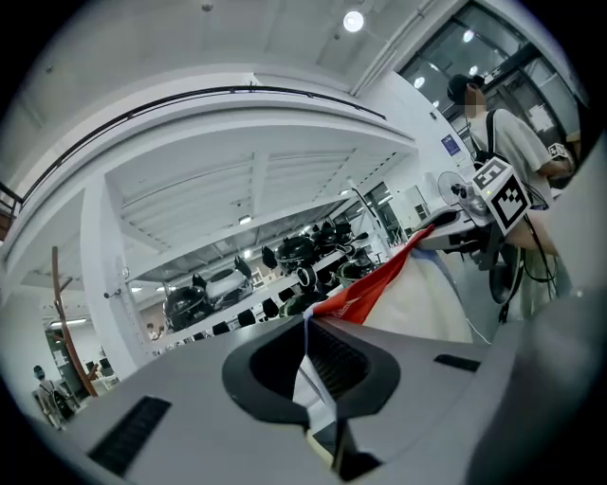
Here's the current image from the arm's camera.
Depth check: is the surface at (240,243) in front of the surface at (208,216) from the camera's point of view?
Yes
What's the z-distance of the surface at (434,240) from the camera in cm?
17 cm
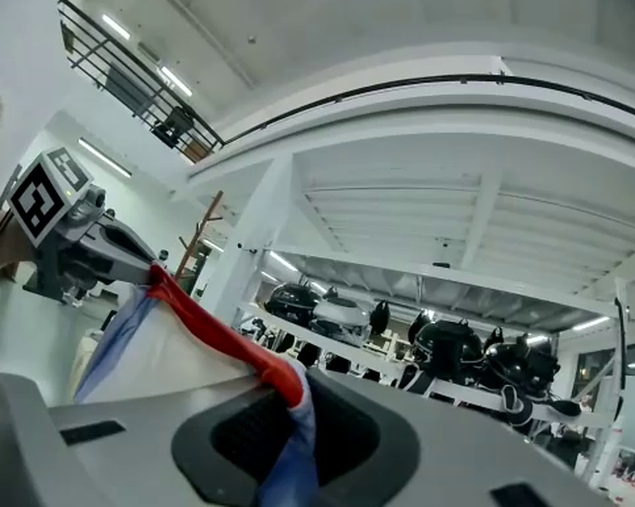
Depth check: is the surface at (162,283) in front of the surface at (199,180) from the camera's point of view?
Yes
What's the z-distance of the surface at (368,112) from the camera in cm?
130 cm
